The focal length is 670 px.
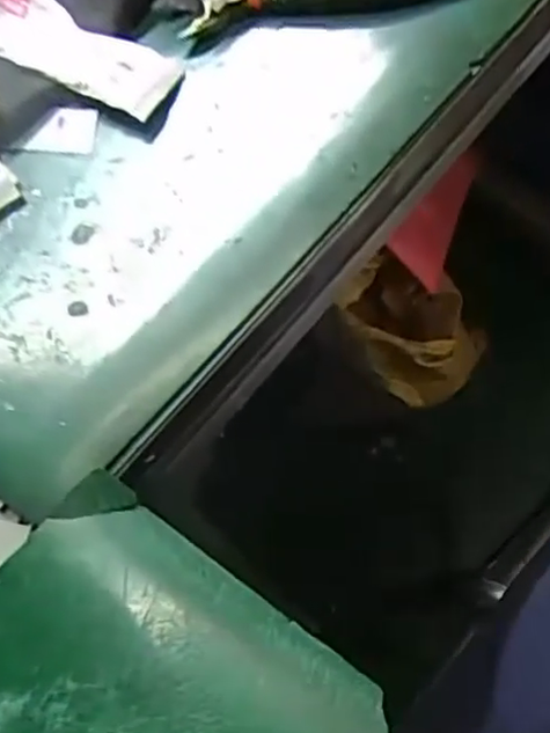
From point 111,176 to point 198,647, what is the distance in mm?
210

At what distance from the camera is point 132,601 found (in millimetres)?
250

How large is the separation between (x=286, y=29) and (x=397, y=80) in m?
0.061

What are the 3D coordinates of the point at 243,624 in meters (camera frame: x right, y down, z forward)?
(-0.012, 0.100, 0.247)

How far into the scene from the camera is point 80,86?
1.171 feet

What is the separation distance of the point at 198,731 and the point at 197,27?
0.312 meters

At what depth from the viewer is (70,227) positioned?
334 mm

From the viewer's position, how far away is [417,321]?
1045 mm

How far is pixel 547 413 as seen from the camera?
1003 millimetres

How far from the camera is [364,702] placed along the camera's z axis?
0.746 feet

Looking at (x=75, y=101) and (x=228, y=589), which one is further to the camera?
(x=75, y=101)

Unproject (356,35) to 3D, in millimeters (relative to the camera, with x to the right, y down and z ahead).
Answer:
(43, -146, 363)

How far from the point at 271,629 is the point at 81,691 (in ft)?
0.233

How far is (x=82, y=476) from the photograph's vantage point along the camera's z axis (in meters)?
0.277

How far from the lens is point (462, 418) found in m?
1.045

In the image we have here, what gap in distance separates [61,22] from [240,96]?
82 millimetres

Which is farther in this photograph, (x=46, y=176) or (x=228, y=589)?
(x=46, y=176)

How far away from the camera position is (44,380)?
0.972ft

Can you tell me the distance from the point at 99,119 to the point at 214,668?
24.9 cm

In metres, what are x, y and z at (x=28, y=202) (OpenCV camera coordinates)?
(-0.102, -0.062, 0.343)
